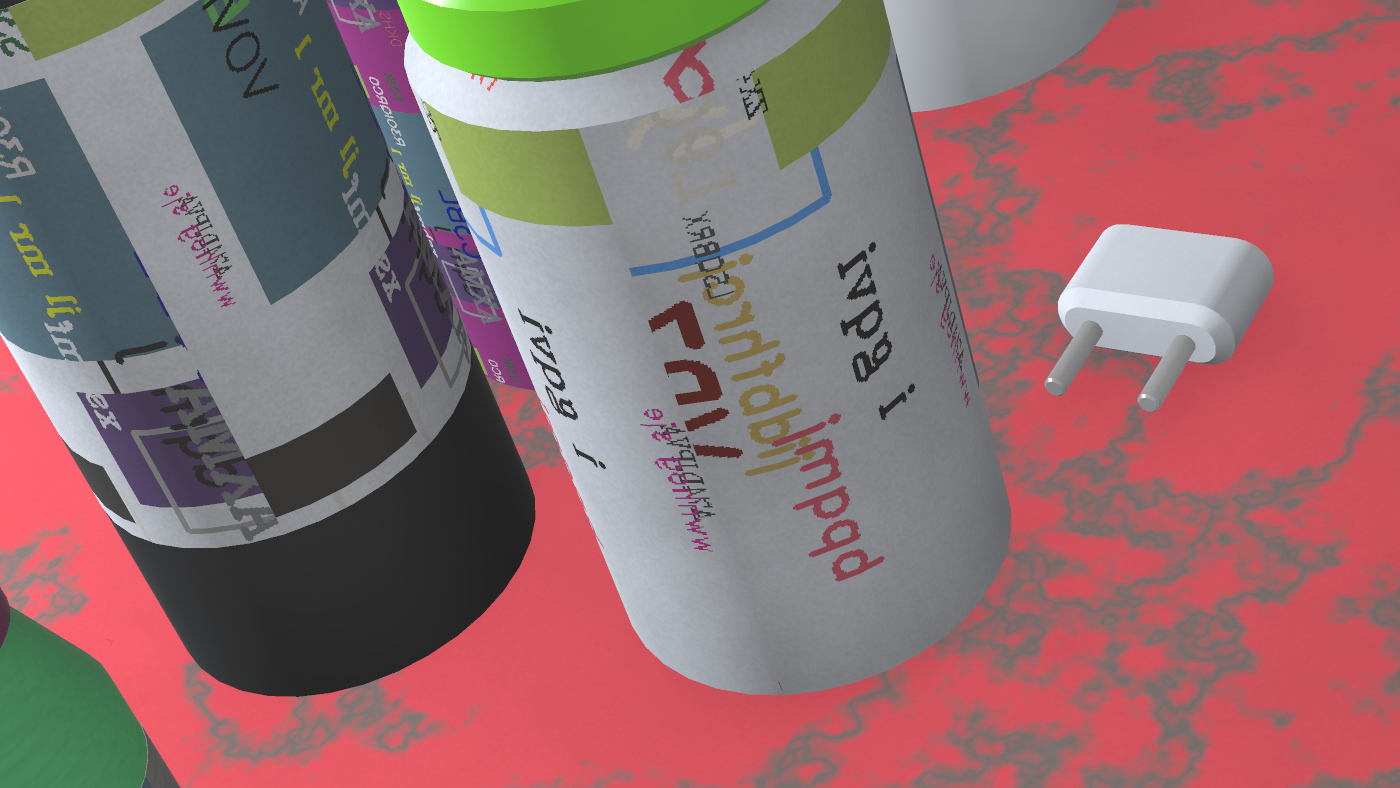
Q: Along the viewing direction, how far away is the spot at pixel <111, 138> (inches)?
A: 14.0
Q: The spot at pixel <849, 41> vs the charger at <1161, 302>: is the first one farther from the camera? Answer yes or no.
A: no
Q: So how far away from us is the spot at pixel <570, 189> in this picture (inches)?
A: 12.9
Q: does the spot at pixel <5, 506> exceed 42 inches in distance from the camera
Answer yes or no.
A: no
Q: Say which is nearer to the lens: the spot at pixel <612, 54> or the spot at pixel <675, 536>.
A: spot at pixel <612, 54>
Q: In this picture, how far from the camera is the spot at pixel <73, 52> (inches)?
A: 13.6
